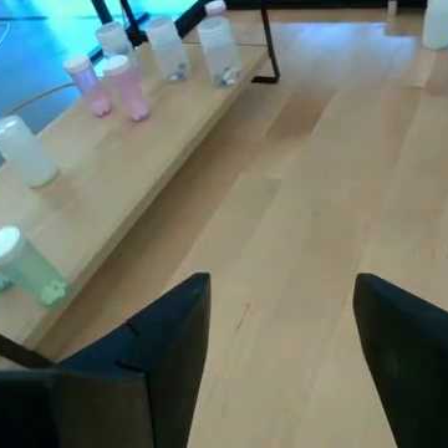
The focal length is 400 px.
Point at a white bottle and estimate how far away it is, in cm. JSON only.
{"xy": [13, 138], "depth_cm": 35.4}
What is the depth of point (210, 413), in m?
0.259
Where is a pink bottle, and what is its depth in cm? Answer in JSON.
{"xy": [80, 67], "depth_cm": 40.2}
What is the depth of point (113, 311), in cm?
32.7
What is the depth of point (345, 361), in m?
0.263
